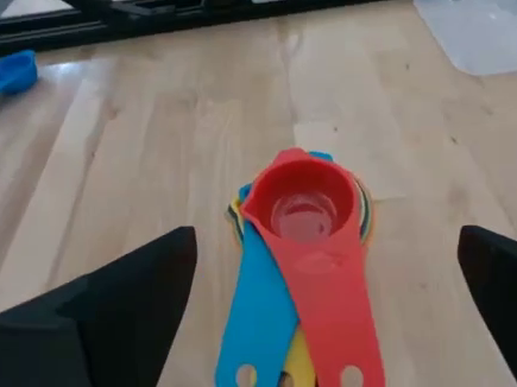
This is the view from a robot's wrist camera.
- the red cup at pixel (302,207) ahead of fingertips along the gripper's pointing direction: 0.111 m
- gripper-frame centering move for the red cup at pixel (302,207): 0.003 m left; 0.041 m down
